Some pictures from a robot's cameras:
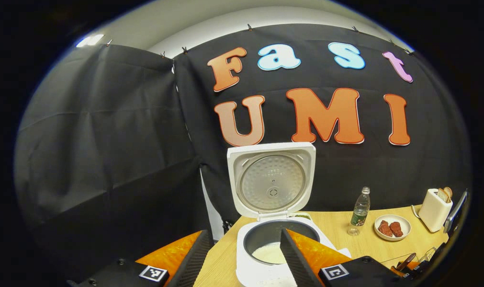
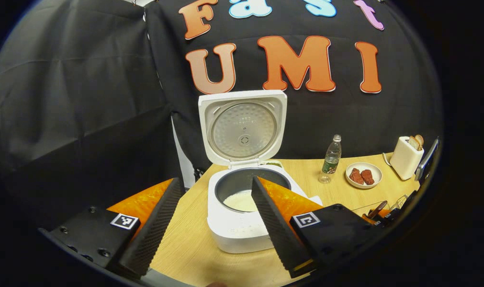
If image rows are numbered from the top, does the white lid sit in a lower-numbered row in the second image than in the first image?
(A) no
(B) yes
B
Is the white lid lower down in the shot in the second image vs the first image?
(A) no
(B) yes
A
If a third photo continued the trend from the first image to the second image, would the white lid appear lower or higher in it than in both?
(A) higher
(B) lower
A
